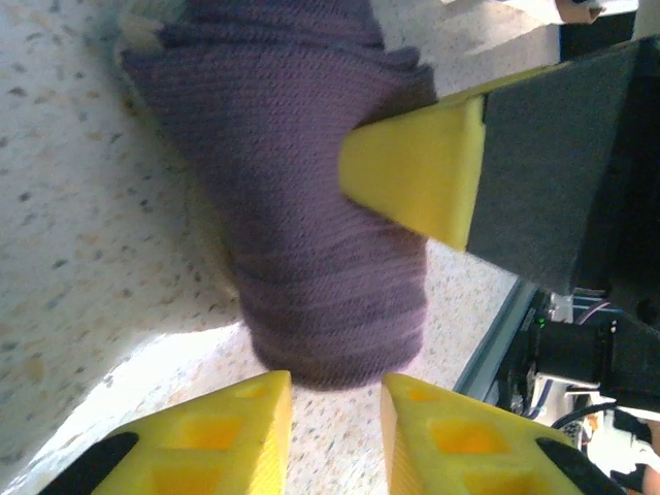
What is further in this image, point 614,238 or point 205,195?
point 205,195

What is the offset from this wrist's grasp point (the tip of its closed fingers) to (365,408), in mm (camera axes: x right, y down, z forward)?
(16, 44, 101)

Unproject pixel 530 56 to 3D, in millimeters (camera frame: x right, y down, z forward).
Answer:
(210, -199, 415)

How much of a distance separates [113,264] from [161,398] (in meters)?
0.040

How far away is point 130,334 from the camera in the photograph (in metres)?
0.103

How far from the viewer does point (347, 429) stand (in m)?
0.182

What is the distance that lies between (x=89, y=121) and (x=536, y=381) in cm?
48.5

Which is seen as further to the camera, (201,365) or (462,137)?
(201,365)

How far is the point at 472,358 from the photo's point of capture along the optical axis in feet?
1.030

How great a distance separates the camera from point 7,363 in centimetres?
8.3

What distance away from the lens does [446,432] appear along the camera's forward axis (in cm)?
7.0

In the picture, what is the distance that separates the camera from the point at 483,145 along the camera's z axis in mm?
89

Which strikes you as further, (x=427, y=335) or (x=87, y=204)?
(x=427, y=335)

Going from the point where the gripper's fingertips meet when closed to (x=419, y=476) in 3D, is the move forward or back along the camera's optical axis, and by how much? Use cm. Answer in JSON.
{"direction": "back", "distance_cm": 3.8}

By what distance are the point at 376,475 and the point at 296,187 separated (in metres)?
0.174

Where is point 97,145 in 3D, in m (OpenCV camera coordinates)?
(-0.055, -0.024, 0.095)

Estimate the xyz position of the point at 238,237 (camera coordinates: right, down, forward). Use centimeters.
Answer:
(-2.3, -0.2, 10.3)

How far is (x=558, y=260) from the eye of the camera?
95mm

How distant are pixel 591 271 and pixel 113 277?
0.386 feet

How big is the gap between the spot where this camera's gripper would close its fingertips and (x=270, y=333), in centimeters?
2.7

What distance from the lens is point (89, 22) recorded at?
9.2 centimetres

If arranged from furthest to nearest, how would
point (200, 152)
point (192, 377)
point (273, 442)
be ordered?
point (192, 377), point (200, 152), point (273, 442)

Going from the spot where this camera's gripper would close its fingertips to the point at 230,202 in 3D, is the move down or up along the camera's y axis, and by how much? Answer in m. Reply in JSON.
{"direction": "up", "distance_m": 0.045}

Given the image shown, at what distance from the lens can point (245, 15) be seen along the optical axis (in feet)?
0.276

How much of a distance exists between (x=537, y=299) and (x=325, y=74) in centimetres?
46.2

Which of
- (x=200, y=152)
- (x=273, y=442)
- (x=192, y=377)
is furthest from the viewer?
(x=192, y=377)
